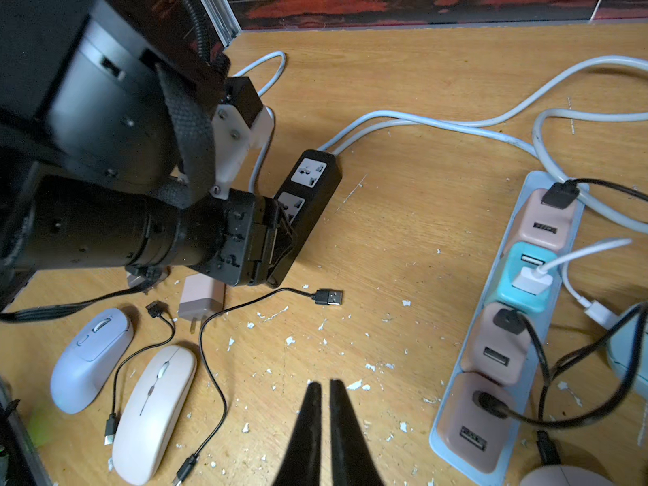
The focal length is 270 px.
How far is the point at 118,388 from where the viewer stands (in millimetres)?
303

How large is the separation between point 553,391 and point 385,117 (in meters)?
0.313

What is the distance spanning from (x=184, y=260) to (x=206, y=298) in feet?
0.398

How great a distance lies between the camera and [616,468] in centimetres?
17.4

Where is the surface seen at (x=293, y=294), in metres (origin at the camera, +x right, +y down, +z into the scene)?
(-0.033, 0.051, 0.290)

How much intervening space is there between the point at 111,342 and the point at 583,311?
454 mm

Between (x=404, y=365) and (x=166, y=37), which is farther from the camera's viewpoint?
(x=404, y=365)

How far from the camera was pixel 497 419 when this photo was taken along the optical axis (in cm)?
14.4

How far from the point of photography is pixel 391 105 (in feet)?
1.210

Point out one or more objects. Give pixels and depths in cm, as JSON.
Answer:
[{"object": "pale blue strip", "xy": [531, 180], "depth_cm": 24.1}, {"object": "adapters", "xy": [491, 349], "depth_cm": 15.8}, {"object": "loose USB plug", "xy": [328, 296], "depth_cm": 27.1}]

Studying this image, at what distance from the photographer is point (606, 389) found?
191 mm

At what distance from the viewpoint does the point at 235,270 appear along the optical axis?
0.634 feet

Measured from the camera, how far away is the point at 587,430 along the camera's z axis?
185 millimetres

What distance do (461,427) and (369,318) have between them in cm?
11.6

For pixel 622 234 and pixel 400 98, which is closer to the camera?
pixel 622 234

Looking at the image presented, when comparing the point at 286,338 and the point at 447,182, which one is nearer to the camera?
the point at 286,338

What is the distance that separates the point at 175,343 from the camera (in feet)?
1.005

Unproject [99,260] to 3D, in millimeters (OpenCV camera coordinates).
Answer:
(-112, 8, 133)
